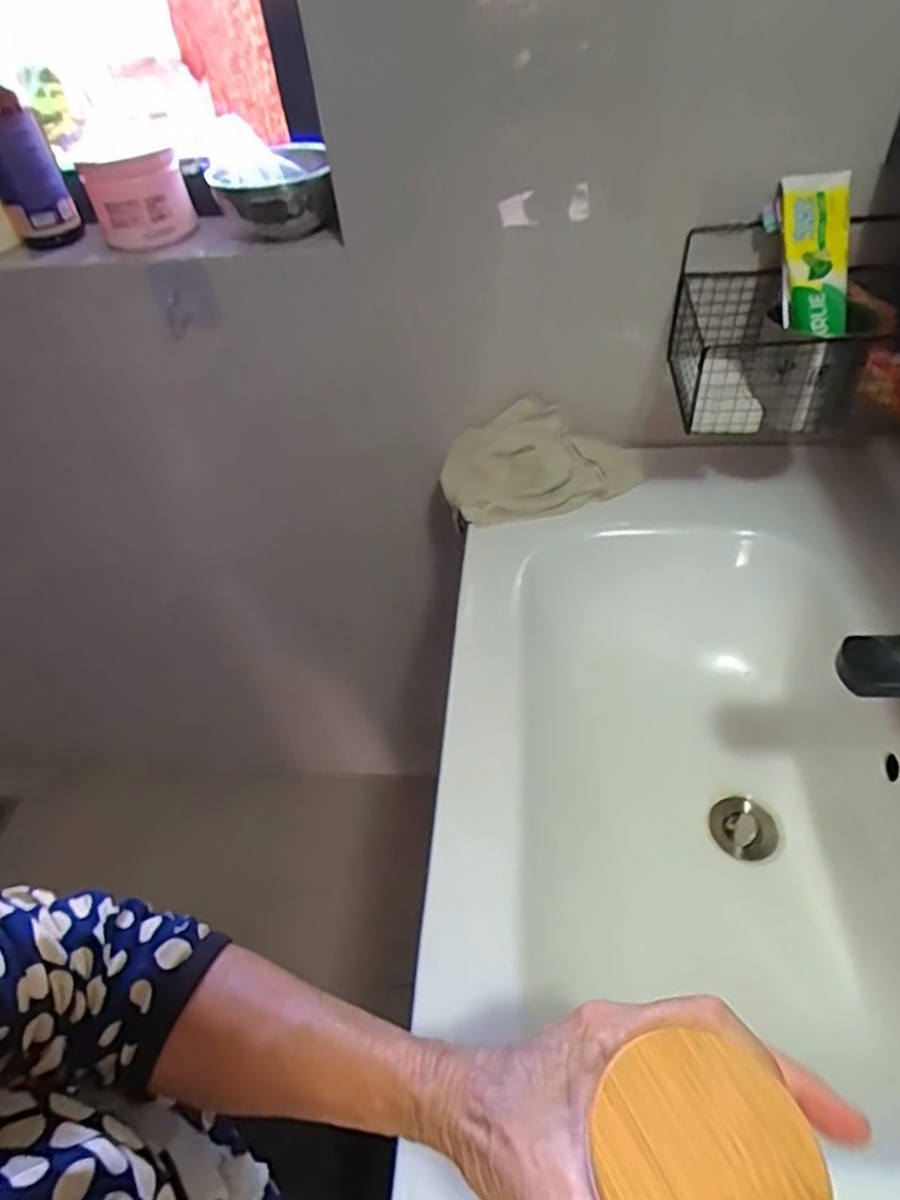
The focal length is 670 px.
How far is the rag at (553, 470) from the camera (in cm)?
75.7
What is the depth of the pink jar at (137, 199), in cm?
70.3
